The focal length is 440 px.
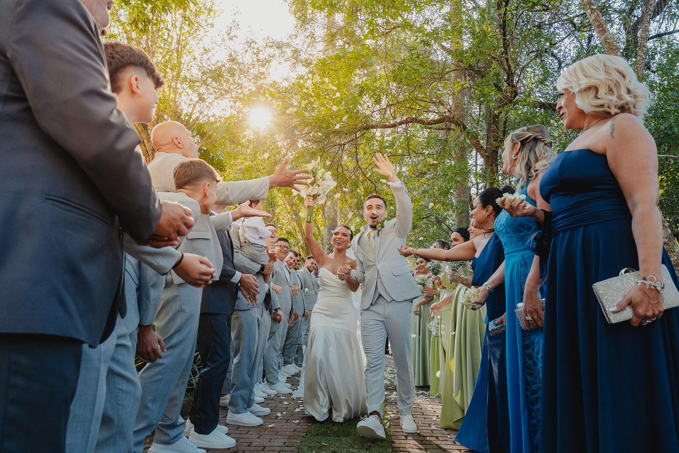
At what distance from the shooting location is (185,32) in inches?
480

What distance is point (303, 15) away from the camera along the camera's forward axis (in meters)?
13.4

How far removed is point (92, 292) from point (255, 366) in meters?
4.62

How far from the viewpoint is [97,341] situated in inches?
50.7

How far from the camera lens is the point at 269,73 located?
14453 millimetres

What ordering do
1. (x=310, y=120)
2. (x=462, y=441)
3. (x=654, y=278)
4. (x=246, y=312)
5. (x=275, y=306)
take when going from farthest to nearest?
(x=310, y=120), (x=275, y=306), (x=246, y=312), (x=462, y=441), (x=654, y=278)

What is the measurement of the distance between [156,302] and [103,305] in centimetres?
173

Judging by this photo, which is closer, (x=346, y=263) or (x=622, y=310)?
(x=622, y=310)

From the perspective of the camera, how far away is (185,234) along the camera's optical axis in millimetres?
1611

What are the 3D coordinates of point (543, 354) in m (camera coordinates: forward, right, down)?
(2.49, 1.16, 0.72)

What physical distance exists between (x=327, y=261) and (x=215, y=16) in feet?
34.3

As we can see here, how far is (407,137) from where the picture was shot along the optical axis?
10.3m

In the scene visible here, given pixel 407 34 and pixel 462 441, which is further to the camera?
pixel 407 34

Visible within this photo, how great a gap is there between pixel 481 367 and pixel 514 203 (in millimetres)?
2423

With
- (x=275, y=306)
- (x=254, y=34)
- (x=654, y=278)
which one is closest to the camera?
(x=654, y=278)

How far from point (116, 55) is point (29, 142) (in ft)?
4.02

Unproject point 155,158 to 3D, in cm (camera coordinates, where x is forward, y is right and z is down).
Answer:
(387, -162, -60)

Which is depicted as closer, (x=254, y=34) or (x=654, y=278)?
(x=654, y=278)

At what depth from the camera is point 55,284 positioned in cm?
115

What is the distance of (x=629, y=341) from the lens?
6.97 feet

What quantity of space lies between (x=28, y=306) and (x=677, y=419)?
8.61ft

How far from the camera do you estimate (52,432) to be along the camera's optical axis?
1.15 meters

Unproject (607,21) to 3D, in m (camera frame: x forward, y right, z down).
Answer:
(10.06, 6.14, -4.70)
